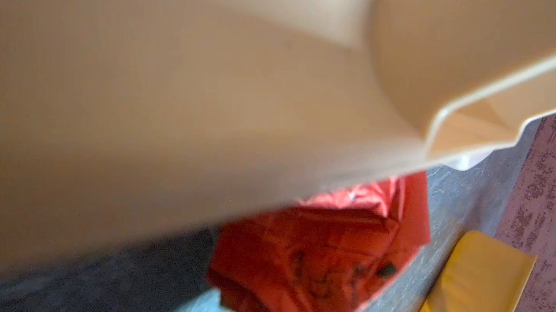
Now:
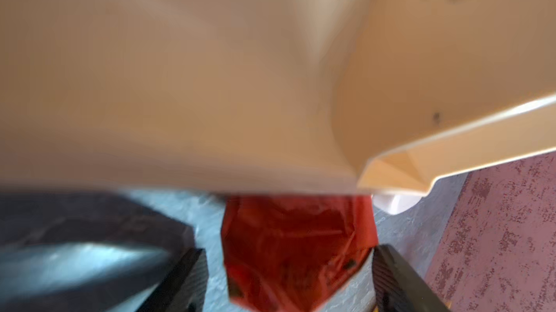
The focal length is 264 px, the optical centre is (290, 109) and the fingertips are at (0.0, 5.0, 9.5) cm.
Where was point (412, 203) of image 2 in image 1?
[487, 154]
